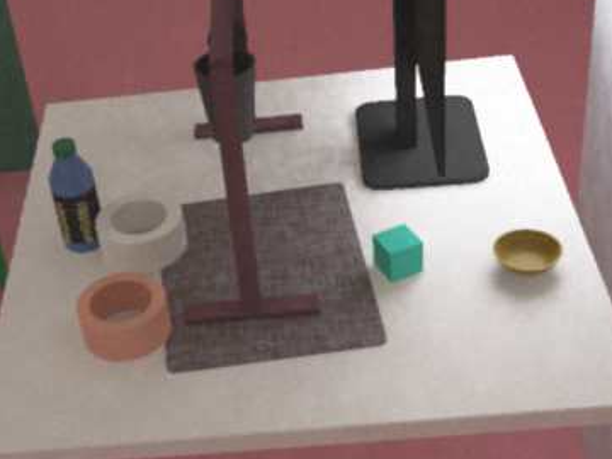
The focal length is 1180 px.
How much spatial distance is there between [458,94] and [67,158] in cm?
60.9

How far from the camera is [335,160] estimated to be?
1.66 metres

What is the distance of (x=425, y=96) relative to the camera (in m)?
1.48

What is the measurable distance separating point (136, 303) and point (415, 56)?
0.49 metres

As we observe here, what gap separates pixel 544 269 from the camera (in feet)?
4.62

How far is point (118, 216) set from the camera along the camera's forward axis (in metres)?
1.53

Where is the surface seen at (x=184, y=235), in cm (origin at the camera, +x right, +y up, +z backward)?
(-15.7, -0.8, -151.6)

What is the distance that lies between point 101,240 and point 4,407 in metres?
0.27

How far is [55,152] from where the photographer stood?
1459 mm

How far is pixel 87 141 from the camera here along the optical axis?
5.757ft

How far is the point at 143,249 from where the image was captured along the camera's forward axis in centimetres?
146.6

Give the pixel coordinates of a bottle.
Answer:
(73, 198)

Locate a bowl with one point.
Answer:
(527,250)

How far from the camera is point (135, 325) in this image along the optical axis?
1335 mm

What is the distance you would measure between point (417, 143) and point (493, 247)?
259 mm

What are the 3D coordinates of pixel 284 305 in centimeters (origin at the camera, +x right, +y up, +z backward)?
(-2.6, -9.0, -140.2)
